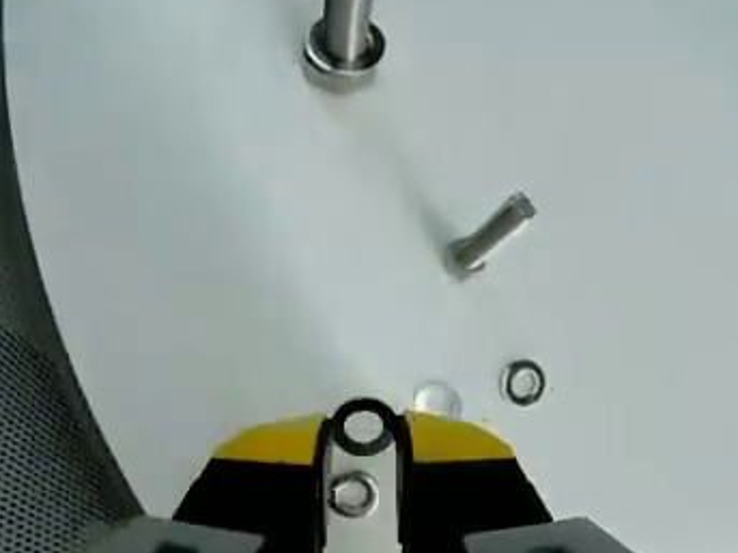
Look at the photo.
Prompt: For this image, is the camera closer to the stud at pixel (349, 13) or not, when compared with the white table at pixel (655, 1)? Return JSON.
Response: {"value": true}

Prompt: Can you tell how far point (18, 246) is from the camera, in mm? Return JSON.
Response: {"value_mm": 183}

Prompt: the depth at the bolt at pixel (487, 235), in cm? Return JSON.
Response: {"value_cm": 15.7}

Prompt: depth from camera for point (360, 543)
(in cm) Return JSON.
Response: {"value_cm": 16.0}

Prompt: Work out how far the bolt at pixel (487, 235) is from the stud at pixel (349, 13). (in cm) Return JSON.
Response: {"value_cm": 10.1}

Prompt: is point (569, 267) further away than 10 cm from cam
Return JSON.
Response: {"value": true}

